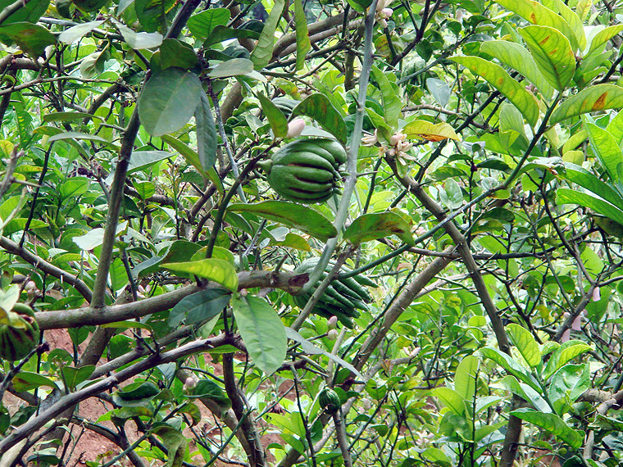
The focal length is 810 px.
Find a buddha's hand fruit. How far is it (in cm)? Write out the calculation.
Position in the image: (337, 294)
Opposite edges: (294, 271), (367, 307)
Apparent span = sqrt((367 - 294)**2 + (307 - 271)**2) = 81 px
Physical span ~ 9.4 cm
Depth = focal length * physical span / apparent span = 810 * 9.4 / 81 = 94.0 cm
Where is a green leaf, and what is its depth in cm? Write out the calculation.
Position in the image: (291, 216)
Opposite edges: (229, 205), (337, 231)
Apparent span = sqrt((337 - 229)**2 + (231 - 205)**2) = 111 px
Physical span ~ 10.4 cm
Depth = focal length * physical span / apparent span = 810 * 10.4 / 111 = 75.9 cm
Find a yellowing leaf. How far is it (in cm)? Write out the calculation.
Position in the image: (430, 130)
Opposite edges: (404, 127), (457, 134)
Apparent span = sqrt((457 - 404)**2 + (134 - 127)**2) = 53 px
Physical span ~ 6.3 cm
Depth = focal length * physical span / apparent span = 810 * 6.3 / 53 = 96.3 cm
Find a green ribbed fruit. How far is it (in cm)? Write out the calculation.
Position in the image: (306, 170)
Opposite edges: (269, 183), (345, 155)
Apparent span = sqrt((345 - 269)**2 + (183 - 155)**2) = 81 px
Physical span ~ 7.9 cm
Depth = focal length * physical span / apparent span = 810 * 7.9 / 81 = 79.0 cm
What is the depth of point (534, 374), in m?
1.066
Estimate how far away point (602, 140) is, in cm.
96.4
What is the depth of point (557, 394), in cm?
104.7
